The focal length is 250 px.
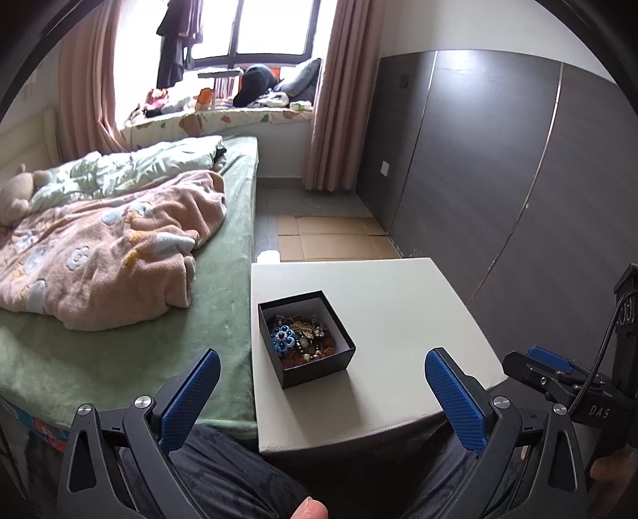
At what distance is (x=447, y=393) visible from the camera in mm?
87

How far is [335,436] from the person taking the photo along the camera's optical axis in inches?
10.43

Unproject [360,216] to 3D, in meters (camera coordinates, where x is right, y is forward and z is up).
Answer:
(0.278, 1.664, 0.426)

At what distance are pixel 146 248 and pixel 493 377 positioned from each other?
25.78 inches

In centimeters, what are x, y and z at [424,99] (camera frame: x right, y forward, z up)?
(53.2, 93.7, 92.0)

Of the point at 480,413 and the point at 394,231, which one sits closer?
the point at 480,413

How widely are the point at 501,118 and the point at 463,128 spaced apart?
20.8cm

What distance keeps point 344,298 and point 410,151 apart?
1.093 metres

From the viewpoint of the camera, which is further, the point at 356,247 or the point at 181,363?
the point at 356,247

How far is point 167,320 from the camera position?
35.8cm

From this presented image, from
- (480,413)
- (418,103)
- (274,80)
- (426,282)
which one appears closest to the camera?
(480,413)

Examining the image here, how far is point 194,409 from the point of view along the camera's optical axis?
83 millimetres

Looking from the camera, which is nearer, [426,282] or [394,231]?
[426,282]

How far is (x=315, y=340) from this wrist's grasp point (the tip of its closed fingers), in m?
0.238

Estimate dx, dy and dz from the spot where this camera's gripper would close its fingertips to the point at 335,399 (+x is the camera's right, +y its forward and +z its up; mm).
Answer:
(20, 178, -132)

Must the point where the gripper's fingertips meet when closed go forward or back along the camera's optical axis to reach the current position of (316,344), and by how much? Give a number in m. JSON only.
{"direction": "forward", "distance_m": 0.224}

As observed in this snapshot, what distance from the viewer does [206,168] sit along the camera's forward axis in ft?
2.508

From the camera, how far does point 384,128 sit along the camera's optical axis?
4.499 feet

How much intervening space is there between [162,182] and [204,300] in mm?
580

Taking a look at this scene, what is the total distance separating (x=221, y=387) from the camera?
0.982 feet

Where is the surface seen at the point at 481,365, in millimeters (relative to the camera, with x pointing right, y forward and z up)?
(293, 358, -160)

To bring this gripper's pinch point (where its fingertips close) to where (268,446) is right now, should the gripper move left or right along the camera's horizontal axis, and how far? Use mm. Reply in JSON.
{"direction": "left", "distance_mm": 64}

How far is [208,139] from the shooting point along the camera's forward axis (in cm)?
90.4

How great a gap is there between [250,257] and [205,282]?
13.2 centimetres

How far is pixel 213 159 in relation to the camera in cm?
85.7

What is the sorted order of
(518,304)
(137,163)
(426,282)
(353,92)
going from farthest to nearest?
(353,92) → (137,163) → (518,304) → (426,282)

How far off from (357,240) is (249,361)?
1.185 m
